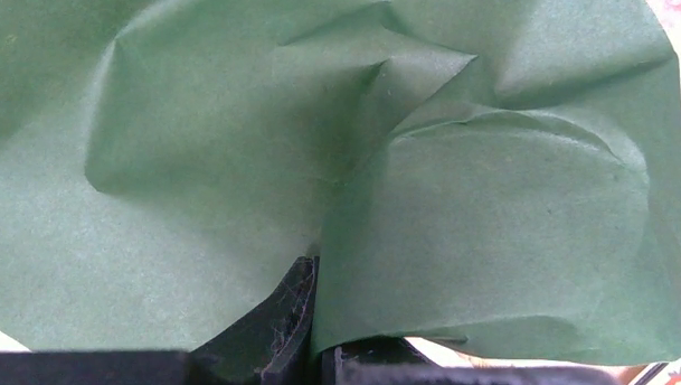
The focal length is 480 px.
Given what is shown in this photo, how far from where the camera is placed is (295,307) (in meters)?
0.10

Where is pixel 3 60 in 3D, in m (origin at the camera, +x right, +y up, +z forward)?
(-0.127, 0.050, 0.182)

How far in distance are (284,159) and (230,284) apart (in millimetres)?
50

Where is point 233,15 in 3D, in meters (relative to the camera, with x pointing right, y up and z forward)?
(-0.040, 0.066, 0.179)

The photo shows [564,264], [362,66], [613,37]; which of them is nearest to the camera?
[564,264]

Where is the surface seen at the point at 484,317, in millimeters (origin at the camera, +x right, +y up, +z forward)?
(27, -23, 89)

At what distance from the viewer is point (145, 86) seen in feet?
0.59

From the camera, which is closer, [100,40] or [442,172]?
[442,172]

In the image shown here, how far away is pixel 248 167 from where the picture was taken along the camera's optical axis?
17.8 centimetres

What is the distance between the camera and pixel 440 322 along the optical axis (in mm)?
88

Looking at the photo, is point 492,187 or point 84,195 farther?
point 84,195

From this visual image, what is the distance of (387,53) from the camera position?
0.17m

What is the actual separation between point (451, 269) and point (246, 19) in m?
0.13

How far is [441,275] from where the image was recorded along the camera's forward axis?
0.09 m

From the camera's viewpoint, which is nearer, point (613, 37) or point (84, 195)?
point (613, 37)

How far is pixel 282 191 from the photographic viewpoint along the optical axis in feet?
0.59

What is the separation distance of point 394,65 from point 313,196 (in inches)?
2.19

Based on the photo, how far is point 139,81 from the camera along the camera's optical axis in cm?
18.1

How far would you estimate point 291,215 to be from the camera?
17.8cm

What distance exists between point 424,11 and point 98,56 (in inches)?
4.85

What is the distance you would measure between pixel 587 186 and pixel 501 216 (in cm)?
1.9

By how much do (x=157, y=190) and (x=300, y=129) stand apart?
0.06m

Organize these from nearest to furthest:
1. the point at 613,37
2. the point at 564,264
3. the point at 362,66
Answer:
1. the point at 564,264
2. the point at 613,37
3. the point at 362,66
